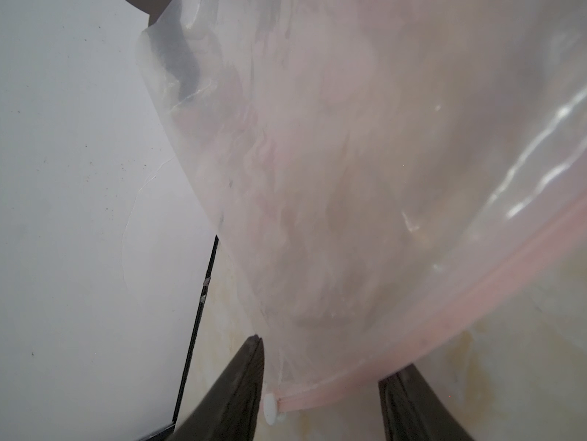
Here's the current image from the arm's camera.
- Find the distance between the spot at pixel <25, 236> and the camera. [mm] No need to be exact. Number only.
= 219
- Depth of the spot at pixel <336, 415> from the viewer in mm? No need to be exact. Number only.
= 136
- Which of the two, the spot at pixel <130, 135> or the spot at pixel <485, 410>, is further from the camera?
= spot at pixel <130, 135>
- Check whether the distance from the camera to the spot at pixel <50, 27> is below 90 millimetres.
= no
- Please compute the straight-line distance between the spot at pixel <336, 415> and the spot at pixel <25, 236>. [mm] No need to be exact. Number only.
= 266
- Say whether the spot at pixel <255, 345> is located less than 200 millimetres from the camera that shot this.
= yes
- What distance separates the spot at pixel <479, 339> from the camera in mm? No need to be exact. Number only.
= 84
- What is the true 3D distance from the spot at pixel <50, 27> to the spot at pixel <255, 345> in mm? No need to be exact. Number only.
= 226
